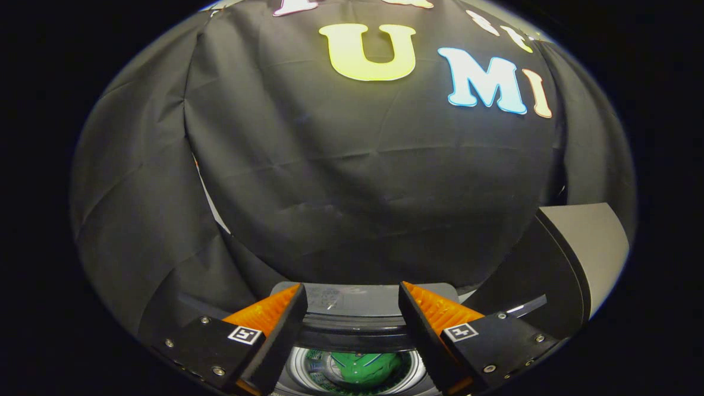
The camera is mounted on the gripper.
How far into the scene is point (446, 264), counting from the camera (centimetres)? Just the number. 83.7
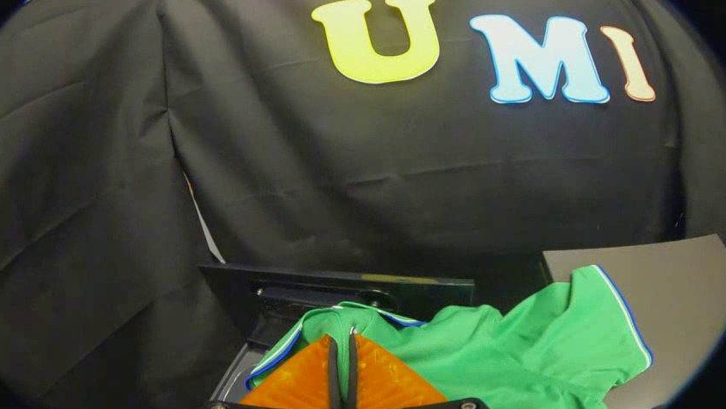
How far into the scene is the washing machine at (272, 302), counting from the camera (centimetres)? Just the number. 31.8
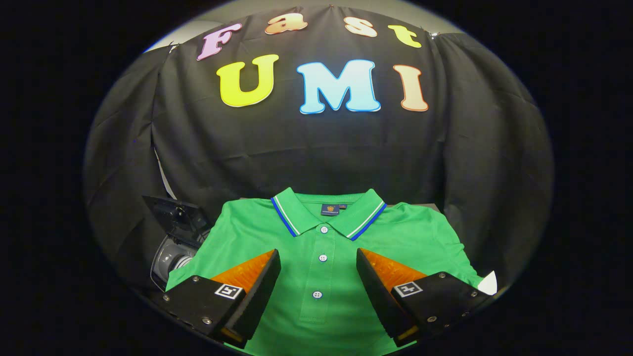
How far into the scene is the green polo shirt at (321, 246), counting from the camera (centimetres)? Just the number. 17.8
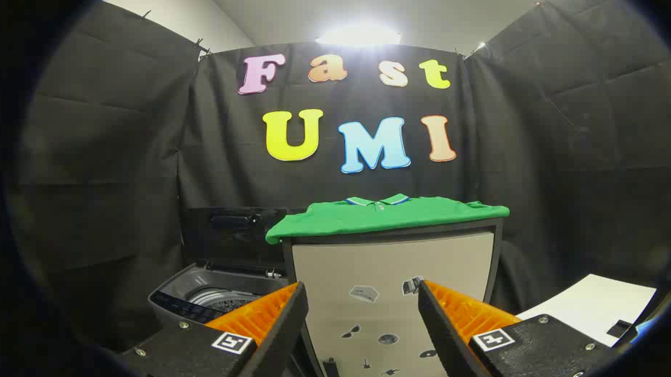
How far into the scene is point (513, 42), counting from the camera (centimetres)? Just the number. 69.0
